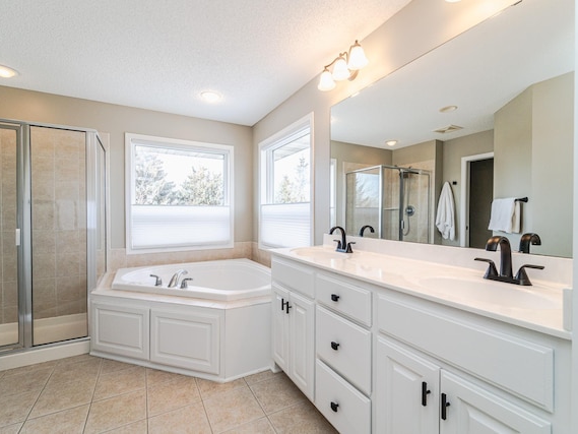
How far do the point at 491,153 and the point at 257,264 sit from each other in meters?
2.41

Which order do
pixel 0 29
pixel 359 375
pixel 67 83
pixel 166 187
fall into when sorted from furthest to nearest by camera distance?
pixel 166 187 > pixel 67 83 > pixel 0 29 > pixel 359 375

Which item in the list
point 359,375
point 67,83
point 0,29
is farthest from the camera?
point 67,83

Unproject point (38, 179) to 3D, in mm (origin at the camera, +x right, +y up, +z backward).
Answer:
(-2244, 335, -2321)

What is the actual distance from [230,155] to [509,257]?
9.73 ft

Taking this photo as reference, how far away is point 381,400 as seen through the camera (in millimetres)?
1084

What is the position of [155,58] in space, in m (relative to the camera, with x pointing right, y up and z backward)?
(-1.00, 1.19, -1.97)

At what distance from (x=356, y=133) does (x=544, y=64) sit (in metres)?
1.00

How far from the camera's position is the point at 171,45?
1822 mm

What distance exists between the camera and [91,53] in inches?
74.4

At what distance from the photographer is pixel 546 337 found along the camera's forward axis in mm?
658

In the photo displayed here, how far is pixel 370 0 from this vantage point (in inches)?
58.0

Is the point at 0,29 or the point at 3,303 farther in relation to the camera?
the point at 3,303

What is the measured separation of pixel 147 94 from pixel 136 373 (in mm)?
2444

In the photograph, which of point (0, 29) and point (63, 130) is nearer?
point (0, 29)

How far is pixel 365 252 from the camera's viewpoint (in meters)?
1.83

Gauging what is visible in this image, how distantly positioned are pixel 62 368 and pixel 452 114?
10.4 ft

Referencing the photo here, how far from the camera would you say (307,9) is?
1.52 metres

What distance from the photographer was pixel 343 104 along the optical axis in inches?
76.3

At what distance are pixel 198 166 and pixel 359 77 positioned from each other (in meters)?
2.16

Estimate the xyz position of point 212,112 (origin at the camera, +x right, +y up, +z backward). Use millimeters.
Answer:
(-870, 1188, -3004)

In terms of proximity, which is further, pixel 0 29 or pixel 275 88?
pixel 275 88

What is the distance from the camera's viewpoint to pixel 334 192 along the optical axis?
6.88ft
